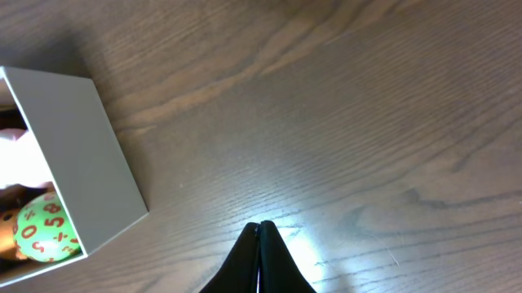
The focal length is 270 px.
the green ball at 46,239 observed depth:
24.4 cm
the pink toy at 24,169 ahead of fingertips along the approach axis:
14.2 cm
the pink toy at 24,169 left-right relation to gripper:
Left
